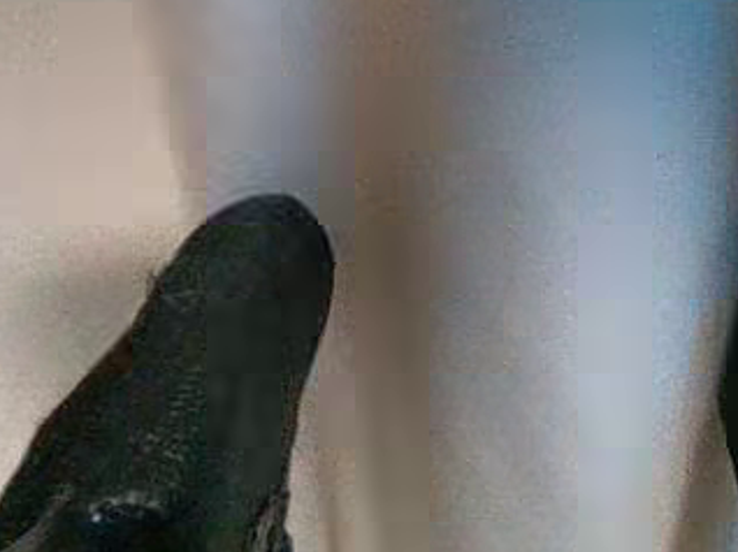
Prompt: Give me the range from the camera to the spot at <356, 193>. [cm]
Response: 9.7

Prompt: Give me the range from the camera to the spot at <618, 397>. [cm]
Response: 8.6

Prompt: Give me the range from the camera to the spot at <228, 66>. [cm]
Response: 10.1

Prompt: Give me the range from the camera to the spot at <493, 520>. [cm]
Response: 9.8

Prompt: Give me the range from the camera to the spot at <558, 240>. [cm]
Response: 8.3

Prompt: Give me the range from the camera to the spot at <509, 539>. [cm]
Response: 9.8

